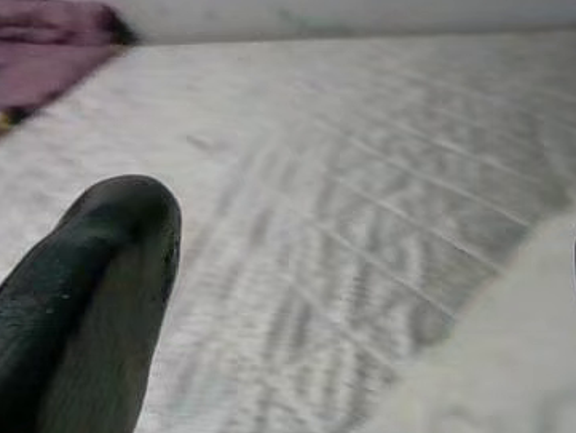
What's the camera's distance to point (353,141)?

About 1.042 metres

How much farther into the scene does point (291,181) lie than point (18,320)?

About 0.891 metres

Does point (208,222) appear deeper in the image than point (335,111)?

No

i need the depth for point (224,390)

About 0.630 metres

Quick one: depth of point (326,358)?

About 0.646 metres

